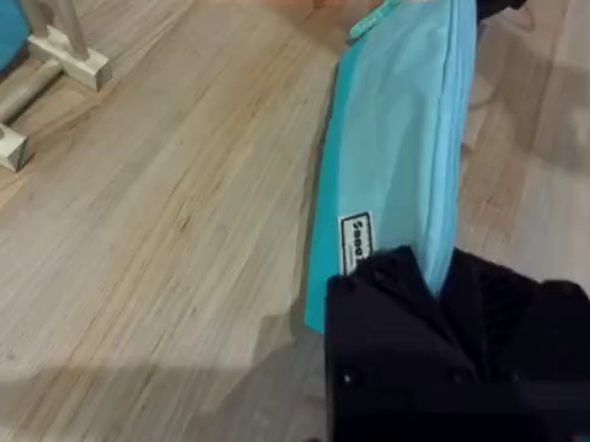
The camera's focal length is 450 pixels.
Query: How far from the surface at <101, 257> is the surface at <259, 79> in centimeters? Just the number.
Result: 15.5
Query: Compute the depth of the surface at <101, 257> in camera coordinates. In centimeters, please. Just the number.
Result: 23.9
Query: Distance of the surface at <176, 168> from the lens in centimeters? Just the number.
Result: 26.8
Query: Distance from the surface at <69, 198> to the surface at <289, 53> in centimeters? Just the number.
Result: 17.6
